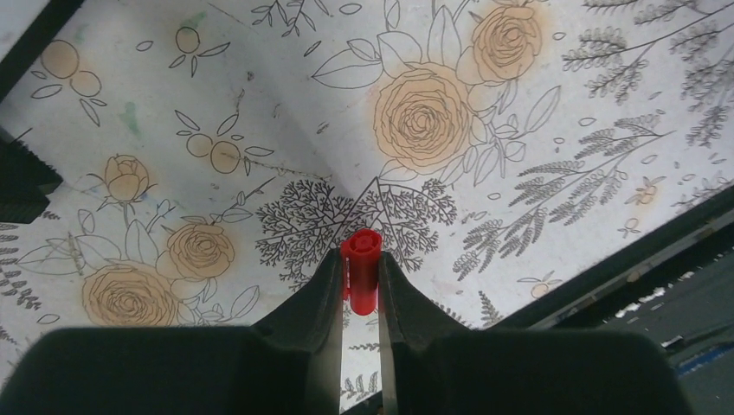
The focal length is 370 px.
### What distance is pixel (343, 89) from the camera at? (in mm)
I'd say 137 millimeters.

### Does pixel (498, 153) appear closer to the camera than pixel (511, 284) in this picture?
Yes.

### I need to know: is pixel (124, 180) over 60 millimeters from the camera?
Yes.

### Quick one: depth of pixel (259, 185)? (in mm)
Maybe 148 millimeters.

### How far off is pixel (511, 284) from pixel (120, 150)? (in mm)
Best guess: 176 millimeters.

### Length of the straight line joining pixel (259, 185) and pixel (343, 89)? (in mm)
About 50 millimeters.

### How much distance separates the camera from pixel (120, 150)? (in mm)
It's about 137 millimeters away.

